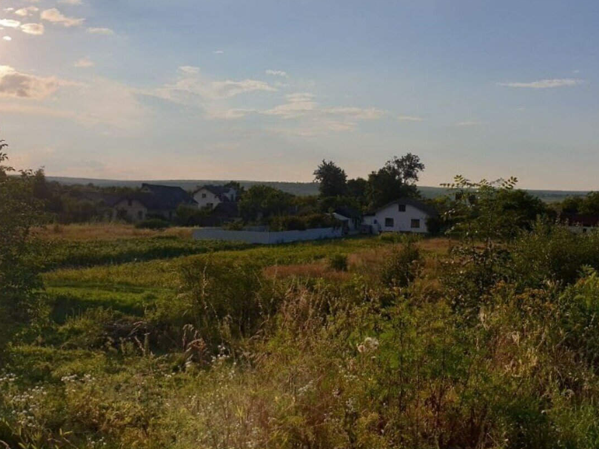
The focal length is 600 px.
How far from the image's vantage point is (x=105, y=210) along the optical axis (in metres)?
59.6

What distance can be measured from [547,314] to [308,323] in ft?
7.09

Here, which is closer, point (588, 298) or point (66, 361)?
point (588, 298)

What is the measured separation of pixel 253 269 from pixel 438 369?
8.45 meters

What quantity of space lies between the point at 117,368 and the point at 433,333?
4.96 metres

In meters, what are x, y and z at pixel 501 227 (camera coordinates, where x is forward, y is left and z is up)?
(8.11, -2.78, -0.05)

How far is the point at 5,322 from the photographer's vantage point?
6.37m

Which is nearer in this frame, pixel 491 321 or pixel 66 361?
pixel 491 321

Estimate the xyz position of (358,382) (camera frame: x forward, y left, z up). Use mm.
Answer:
(3763, -374, -981)

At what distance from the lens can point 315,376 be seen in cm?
418

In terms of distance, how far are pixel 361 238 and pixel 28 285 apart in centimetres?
3893

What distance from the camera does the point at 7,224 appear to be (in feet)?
22.9

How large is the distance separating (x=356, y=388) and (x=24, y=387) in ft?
13.5

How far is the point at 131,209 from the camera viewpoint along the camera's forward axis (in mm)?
64355

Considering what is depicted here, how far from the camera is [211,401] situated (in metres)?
3.80

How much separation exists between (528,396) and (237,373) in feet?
6.55

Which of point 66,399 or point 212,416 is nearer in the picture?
point 212,416

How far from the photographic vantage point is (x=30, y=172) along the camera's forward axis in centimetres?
743

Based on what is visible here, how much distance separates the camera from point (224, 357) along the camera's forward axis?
4.46m

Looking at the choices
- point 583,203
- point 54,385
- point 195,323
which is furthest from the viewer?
point 583,203

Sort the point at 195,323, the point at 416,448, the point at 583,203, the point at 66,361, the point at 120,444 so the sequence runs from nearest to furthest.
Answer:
the point at 416,448
the point at 120,444
the point at 66,361
the point at 195,323
the point at 583,203

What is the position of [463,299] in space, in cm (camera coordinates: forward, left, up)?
(753, -209, -96)

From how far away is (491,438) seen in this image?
344 cm
